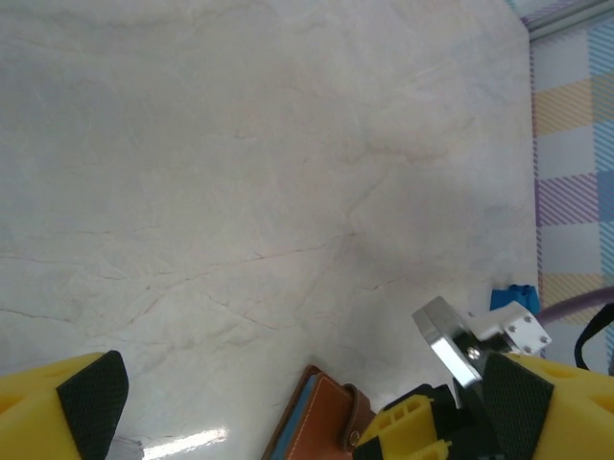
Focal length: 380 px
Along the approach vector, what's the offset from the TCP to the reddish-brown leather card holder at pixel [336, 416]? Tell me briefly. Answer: Estimated 11.3 centimeters.
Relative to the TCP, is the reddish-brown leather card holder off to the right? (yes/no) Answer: Yes.
